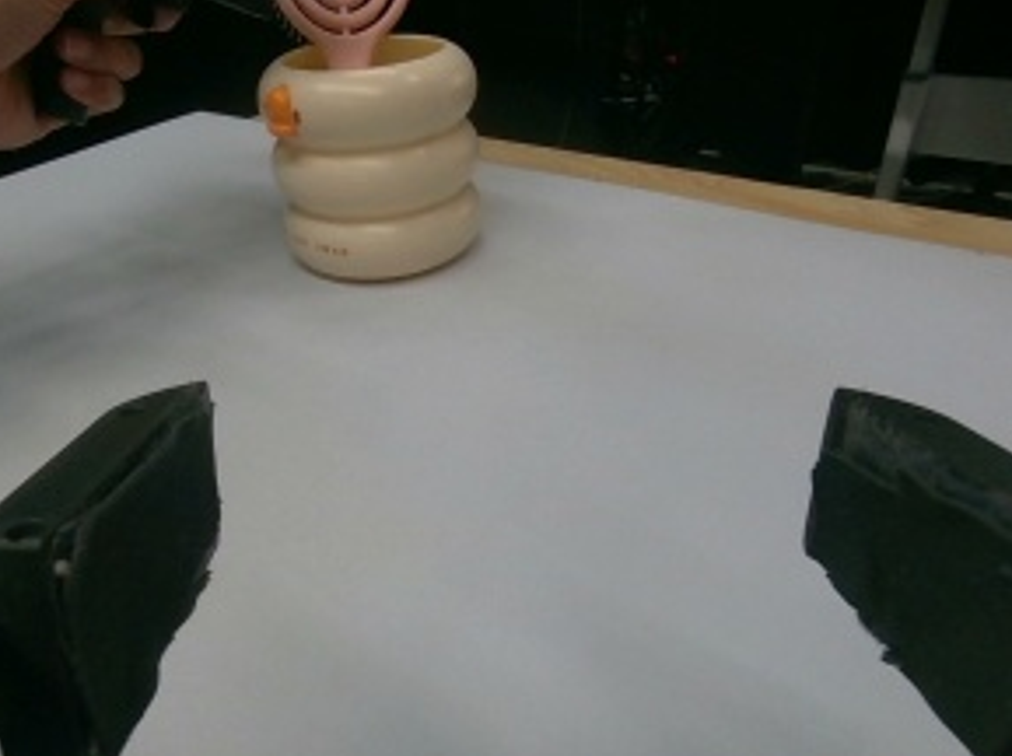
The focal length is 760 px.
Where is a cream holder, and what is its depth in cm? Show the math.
Location: (379, 138)
Edges: (365, 68), (391, 279)
Size in the image = √((391 - 365)² + (279 - 68)²) = 213 px
Real size ≈ 9.5 cm
Depth = focal length · real size / size in the image = 760 · 9.5 / 213 = 33.9 cm
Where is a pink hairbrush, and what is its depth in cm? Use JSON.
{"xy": [348, 19], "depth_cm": 34.6}
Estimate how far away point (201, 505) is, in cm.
8.8
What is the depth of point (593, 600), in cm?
20.9
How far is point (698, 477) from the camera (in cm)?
24.5
